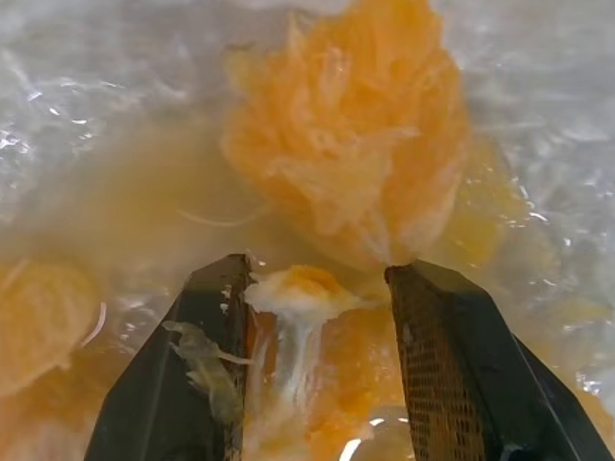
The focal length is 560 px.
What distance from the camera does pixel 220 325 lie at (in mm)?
80

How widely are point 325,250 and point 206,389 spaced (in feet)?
0.109

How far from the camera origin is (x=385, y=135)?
3.33 inches

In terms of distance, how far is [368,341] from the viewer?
10.1 centimetres

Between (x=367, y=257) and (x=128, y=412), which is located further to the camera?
(x=367, y=257)

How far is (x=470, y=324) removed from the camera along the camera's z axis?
84mm

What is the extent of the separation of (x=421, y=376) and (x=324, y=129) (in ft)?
0.145

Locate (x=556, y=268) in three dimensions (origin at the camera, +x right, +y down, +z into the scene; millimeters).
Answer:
(44, 7, 103)

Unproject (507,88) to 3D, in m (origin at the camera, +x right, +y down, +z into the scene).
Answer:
(0.031, -0.023, 0.091)

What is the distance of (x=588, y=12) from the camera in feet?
0.284

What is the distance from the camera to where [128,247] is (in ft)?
0.302

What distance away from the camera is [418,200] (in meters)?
0.091

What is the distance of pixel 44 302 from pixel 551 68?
0.089 m

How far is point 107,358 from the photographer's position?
0.094 meters

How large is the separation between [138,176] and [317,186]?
30mm

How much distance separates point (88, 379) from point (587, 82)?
94 mm

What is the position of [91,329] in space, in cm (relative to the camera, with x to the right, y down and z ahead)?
(-3.7, 1.7, 9.2)

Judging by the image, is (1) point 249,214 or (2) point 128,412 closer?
(2) point 128,412

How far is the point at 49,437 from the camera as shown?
8.9cm
